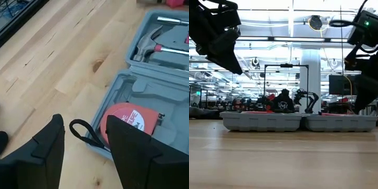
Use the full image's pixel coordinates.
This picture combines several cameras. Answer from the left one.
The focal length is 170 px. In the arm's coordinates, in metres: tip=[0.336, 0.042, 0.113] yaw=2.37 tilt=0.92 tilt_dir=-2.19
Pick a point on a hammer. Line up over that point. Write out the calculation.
Hammer: pixel (148, 46)
Where the gripper would land: (98, 162)
Error right in the image ~ 0.090 m
Error up in the image ~ 0.157 m
Image right, in the arm's axes = (cos(yaw), sin(yaw)) = (cos(2.37), sin(2.37)) = (-0.717, 0.697)
Image up, in the arm's axes = (-sin(yaw), cos(yaw)) = (-0.697, -0.717)
Move = error right * image right + error up * image up = 0.090 * (-0.717, 0.697) + 0.157 * (-0.697, -0.717) = (-0.174, -0.050) m
New position = tip + move = (0.336, 0.042) + (-0.174, -0.050) = (0.162, -0.008) m
Distance to move = sqrt((-0.174)**2 + (-0.050)**2) = 0.181 m
Lined up before the move (within 0.02 m)? 0.181 >= 0.02, so no
